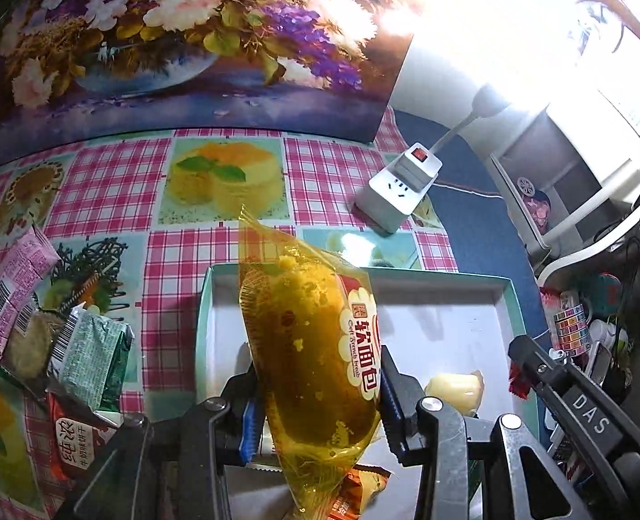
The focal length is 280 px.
Input: From this vantage point, how far off is point column 477, row 330? (Unit: cm) A rough figure will do.
Output: 23
Input: How much distance lies between point column 233, row 470 and point column 276, row 172, point to point? (Unit: cm) A rough figure will do.
Output: 25
Input: Camera distance of point column 161, row 402? (Unit: cm) A rough figure will do.
Output: 14
